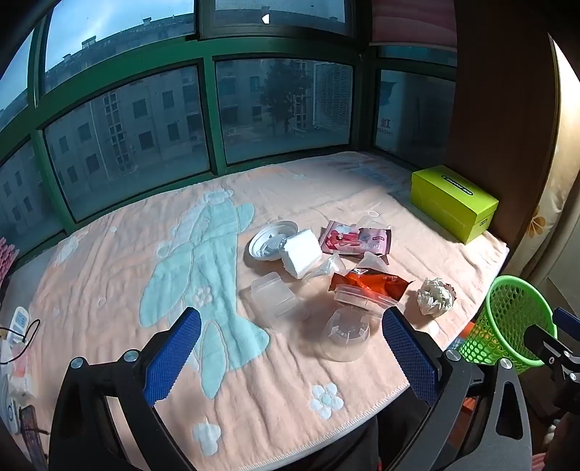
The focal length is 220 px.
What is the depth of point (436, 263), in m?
0.353
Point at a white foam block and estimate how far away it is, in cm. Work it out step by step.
Pixel: (301, 252)
Endpoints: (284, 268), (315, 236)
Size in the image = sqrt((315 - 284)^2 + (268 - 236)^2) = 45 px
True size ≈ 6.9 cm
Distance from the camera = focal length * true size / size in the image = 220 * 6.9 / 45 = 33.7 cm
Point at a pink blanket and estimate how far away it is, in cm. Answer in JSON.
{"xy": [281, 403], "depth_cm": 20.4}
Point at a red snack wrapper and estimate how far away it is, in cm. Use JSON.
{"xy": [367, 278], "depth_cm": 25.1}
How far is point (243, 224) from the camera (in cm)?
47.1
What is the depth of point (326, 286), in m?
0.334
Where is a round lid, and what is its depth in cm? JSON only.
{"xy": [266, 244], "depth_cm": 40.7}
